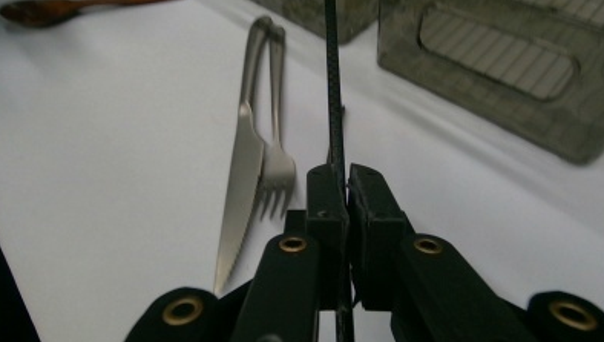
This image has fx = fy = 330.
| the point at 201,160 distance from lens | 0.221 m |
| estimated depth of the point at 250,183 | 0.198 m |
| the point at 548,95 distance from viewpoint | 0.167 m |
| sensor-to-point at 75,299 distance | 0.182 m |
